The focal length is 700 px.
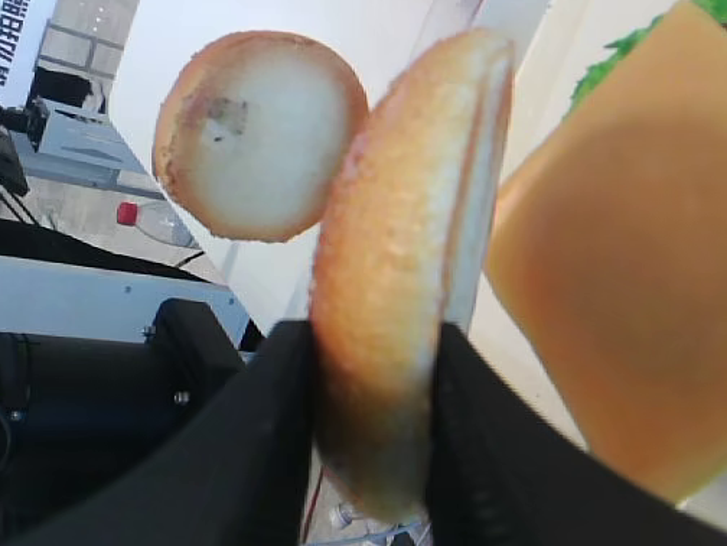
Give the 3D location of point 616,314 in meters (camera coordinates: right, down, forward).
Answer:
(0.059, 0.009, 0.164)

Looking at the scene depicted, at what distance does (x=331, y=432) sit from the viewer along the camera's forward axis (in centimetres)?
11.6

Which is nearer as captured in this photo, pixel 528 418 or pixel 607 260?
pixel 528 418

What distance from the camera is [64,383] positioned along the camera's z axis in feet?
1.286

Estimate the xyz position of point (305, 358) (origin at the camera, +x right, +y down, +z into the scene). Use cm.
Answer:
(-0.9, 1.3, 10.7)

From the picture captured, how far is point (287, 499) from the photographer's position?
0.096m

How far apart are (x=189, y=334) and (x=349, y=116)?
19.9 cm

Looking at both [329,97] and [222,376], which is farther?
[222,376]

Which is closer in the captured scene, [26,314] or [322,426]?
[322,426]

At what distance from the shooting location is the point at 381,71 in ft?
1.094

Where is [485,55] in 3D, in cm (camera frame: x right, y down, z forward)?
(2.0, -3.5, 11.1)

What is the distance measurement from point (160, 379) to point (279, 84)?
217 mm

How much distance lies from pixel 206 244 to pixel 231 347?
0.068 meters

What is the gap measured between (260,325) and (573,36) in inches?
8.98

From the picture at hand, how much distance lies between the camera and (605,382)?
0.540 ft

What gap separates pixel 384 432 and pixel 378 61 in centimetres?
26.1

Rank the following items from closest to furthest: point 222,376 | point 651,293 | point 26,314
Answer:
point 651,293
point 222,376
point 26,314

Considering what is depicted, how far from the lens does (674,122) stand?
0.525 ft

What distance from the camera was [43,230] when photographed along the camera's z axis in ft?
3.166

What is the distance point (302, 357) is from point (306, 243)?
0.867 ft

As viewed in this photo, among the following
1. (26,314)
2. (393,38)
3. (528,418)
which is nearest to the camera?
(528,418)

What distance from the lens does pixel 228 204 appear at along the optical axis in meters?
0.297

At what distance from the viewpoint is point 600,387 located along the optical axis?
16.5 centimetres
